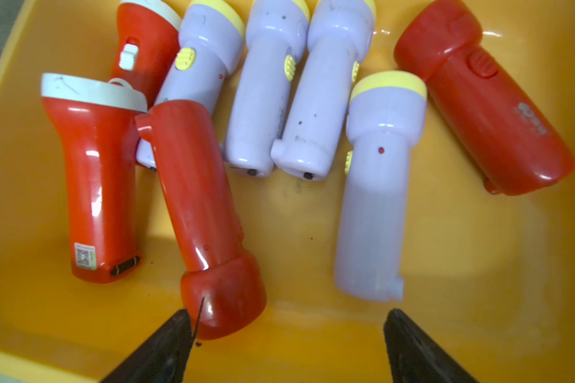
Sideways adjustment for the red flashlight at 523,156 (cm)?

Right: 13.1 cm.

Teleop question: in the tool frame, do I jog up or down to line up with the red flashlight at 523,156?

Up.

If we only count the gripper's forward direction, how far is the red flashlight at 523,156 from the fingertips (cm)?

6.2 cm.

